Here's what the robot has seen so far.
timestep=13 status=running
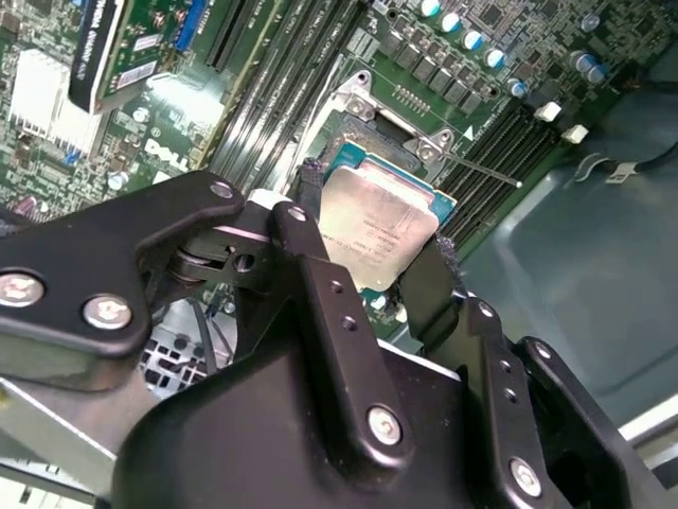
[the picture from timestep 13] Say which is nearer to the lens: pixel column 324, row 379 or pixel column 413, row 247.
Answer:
pixel column 324, row 379
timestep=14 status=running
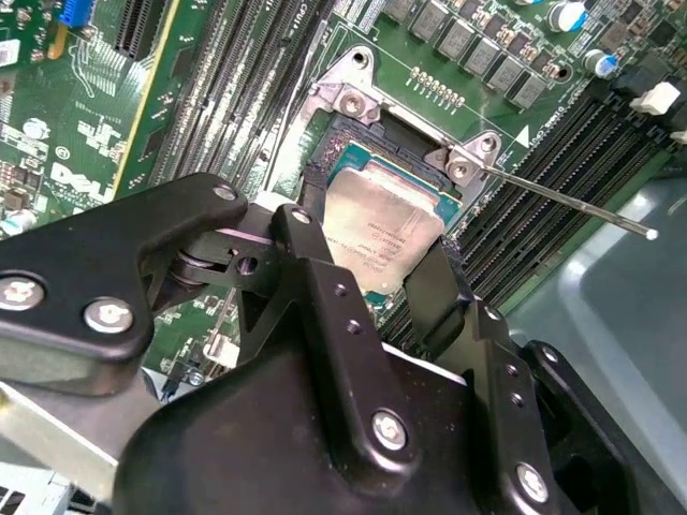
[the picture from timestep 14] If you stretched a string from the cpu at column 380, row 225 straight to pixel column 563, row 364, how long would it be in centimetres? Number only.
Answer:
6.9
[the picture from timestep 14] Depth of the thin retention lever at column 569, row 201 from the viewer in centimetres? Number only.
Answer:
11.5
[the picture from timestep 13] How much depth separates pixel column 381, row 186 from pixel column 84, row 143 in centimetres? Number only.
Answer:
9.9
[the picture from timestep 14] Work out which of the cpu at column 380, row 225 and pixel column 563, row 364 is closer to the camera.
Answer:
pixel column 563, row 364
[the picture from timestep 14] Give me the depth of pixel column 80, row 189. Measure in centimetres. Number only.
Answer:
17.3
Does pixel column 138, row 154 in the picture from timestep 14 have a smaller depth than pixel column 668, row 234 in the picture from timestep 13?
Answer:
Yes
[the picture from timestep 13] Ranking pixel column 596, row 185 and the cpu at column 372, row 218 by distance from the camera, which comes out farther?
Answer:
pixel column 596, row 185
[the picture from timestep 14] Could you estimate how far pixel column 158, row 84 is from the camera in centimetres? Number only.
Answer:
12.3
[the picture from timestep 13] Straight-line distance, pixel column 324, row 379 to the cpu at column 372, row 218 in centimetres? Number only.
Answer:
8.3
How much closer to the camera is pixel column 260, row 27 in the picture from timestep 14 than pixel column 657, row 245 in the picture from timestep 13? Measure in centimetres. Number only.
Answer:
2.6
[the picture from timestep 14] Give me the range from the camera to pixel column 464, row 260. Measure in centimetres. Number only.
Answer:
18.3
